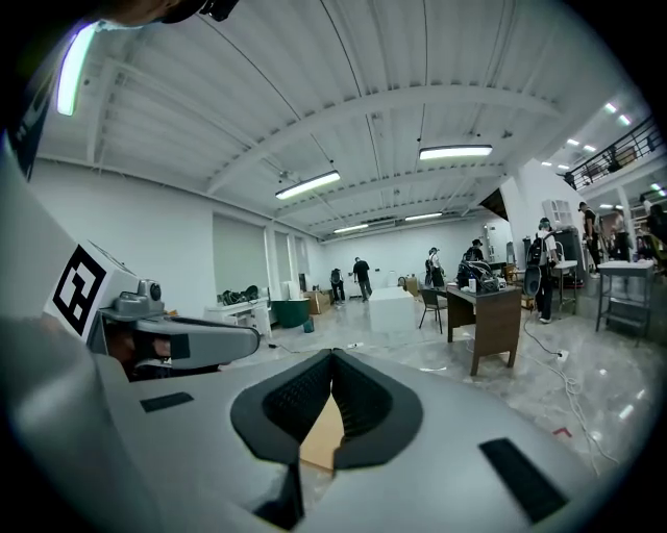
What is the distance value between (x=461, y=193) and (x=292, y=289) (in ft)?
18.313

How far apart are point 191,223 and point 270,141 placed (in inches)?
71.26

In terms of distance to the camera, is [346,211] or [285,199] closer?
[285,199]

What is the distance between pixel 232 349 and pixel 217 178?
2960 millimetres

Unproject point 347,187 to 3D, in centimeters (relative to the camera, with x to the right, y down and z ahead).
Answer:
(34.8, -177.7, 315.6)

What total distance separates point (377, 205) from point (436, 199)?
1.810 m

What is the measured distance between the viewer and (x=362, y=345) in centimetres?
212.0

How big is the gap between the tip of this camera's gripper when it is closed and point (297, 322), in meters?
3.493

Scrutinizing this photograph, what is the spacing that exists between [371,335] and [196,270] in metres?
3.026

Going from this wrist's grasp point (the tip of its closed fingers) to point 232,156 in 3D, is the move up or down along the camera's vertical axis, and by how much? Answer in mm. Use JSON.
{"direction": "up", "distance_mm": 1676}

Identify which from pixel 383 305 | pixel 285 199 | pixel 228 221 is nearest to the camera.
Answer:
pixel 383 305

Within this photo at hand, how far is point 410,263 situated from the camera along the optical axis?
15.155ft

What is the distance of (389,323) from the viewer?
2426 mm

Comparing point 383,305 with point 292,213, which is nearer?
point 383,305

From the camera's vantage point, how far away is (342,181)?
2917 millimetres

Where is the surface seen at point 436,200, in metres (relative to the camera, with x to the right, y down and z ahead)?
(3.124, -2.080, 3.956)

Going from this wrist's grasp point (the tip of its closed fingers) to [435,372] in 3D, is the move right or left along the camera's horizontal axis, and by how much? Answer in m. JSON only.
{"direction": "right", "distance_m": 1.012}

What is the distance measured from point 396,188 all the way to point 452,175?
4.204ft

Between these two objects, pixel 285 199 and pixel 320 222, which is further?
pixel 320 222

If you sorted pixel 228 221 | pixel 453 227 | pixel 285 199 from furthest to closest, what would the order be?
pixel 453 227, pixel 285 199, pixel 228 221

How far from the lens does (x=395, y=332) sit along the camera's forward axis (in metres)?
2.340

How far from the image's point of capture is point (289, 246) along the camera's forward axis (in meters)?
4.516

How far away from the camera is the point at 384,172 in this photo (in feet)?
8.799

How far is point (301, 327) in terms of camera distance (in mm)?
3256

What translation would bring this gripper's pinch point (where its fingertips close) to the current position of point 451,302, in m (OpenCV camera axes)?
(1.458, 0.340, 1.498)

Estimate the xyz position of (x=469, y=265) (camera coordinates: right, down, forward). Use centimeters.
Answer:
(132.5, -3.8, 122.3)

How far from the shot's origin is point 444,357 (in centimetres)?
137.4
